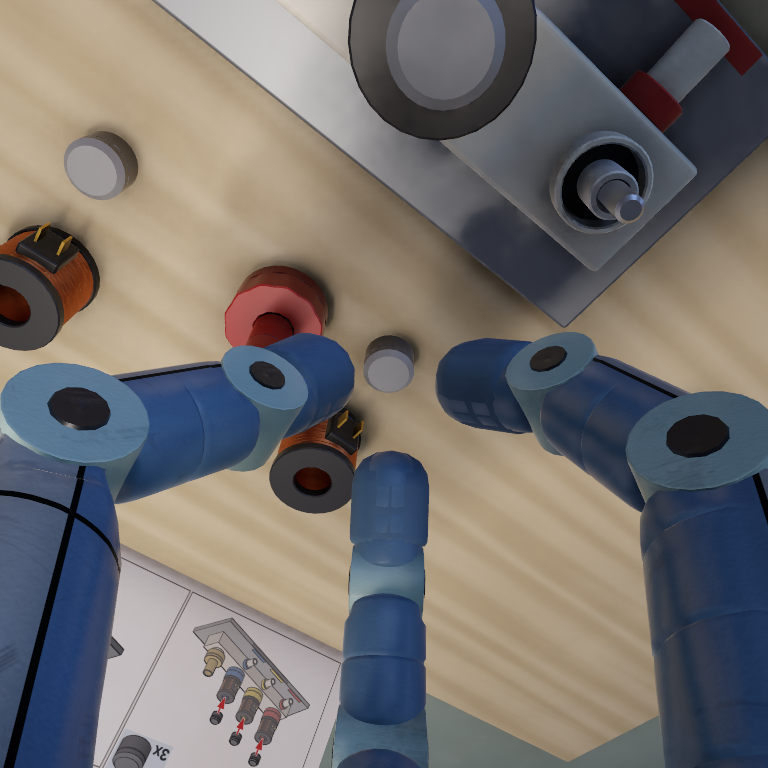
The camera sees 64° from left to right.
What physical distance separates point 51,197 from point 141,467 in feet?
0.591

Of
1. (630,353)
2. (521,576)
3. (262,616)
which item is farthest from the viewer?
(262,616)

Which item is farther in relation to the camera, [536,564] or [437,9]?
[536,564]

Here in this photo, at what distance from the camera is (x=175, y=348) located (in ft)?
0.825

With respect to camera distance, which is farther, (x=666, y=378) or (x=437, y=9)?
(x=666, y=378)

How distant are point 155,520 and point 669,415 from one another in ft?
0.910

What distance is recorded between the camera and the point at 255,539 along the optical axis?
0.310 meters

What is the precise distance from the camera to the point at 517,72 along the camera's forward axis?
116mm

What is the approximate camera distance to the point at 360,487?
0.452ft

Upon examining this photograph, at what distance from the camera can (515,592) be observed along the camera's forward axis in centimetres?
32.5

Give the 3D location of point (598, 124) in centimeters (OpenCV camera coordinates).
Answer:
(5.9, -7.2, 16.9)

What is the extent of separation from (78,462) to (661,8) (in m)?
0.193

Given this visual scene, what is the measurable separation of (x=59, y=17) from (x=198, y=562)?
24.5cm

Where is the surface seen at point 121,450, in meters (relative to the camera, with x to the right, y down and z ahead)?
(-0.033, 0.008, 0.076)

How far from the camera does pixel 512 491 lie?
287 mm

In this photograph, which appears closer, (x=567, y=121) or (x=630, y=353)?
(x=567, y=121)

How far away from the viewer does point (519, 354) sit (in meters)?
0.113

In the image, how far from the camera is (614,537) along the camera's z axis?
0.301 meters

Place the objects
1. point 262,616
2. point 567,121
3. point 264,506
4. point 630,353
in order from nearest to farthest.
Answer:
point 567,121 < point 630,353 < point 264,506 < point 262,616

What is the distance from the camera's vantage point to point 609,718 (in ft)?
1.264

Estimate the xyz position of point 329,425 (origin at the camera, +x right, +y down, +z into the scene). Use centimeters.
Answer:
(-2.2, 1.7, 24.6)

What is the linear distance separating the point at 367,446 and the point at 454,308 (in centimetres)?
7.7

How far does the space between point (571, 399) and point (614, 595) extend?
26.9 cm
